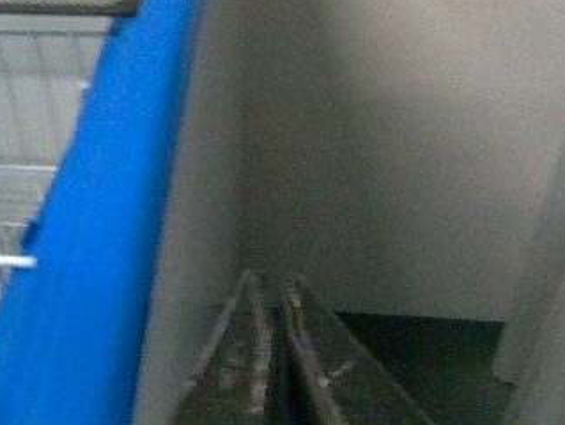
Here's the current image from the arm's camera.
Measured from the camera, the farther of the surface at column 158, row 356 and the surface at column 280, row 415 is the surface at column 158, row 356.
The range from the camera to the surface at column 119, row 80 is 280 mm.
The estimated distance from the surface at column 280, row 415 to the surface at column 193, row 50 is 251 mm.
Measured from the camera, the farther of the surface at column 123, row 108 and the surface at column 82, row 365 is the surface at column 123, row 108.
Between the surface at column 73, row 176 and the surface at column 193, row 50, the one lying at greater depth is the surface at column 193, row 50.
